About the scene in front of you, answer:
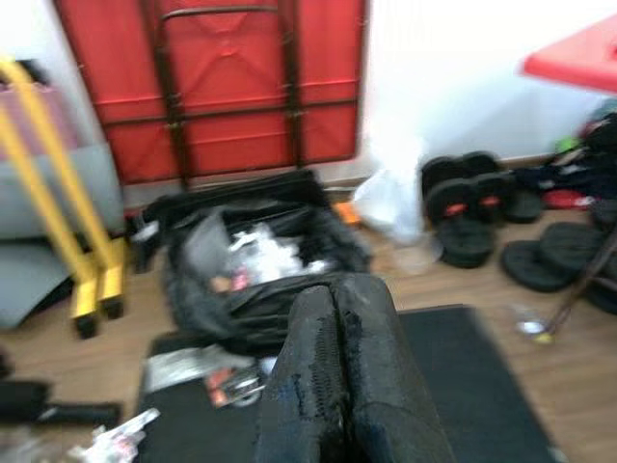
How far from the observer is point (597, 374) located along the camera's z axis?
972 mm

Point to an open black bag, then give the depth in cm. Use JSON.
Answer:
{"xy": [255, 255], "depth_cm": 102.2}

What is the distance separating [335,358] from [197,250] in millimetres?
925

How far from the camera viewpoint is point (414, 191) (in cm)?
130.7

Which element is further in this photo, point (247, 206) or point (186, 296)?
point (247, 206)

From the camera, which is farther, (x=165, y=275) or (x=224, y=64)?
(x=224, y=64)

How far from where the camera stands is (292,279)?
92.8 cm

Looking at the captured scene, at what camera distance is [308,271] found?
3.289ft

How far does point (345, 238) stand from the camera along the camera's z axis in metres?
1.011

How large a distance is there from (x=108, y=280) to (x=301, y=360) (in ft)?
4.095

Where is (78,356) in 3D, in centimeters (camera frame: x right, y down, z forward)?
(-61.1, 33.0, 102.5)

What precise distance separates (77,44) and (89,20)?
0.240 ft

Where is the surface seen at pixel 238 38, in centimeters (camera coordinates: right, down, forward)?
(-20.7, -54.0, 110.5)

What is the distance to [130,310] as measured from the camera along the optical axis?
1.143m

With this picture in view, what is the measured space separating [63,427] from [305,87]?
1.092 m

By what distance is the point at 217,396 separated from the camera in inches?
36.15

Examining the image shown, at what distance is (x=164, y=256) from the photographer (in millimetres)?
946

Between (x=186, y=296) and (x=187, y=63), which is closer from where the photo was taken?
(x=186, y=296)
